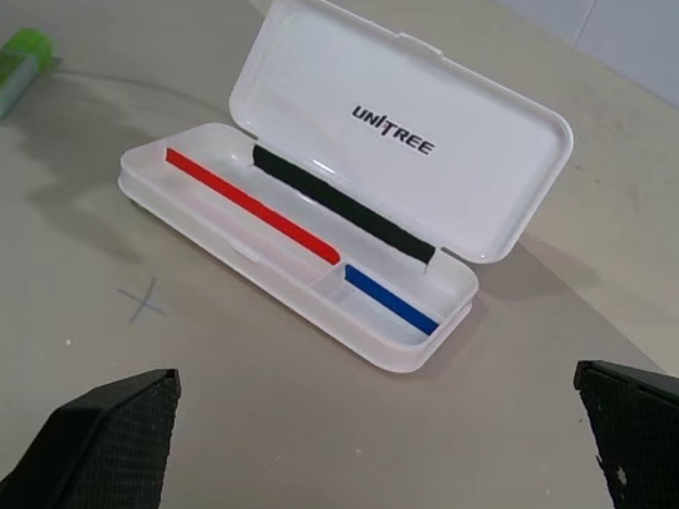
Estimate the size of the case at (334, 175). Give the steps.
Physical size ≈ 15.9 cm
Endpoints: (260, 286), (425, 43)
Apparent size = √((425 − 260)² + (286 − 43)²) = 294 px
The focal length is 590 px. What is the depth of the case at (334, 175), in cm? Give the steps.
Depth = focal length × physical size / apparent size = 590 × 15.9 / 294 = 31.9 cm
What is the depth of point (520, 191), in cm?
30.4
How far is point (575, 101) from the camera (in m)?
0.562
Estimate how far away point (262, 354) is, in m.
0.278
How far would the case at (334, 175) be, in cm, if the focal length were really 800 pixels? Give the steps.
Depth = focal length × physical size / apparent size = 800 × 15.9 / 294 = 43.3 cm
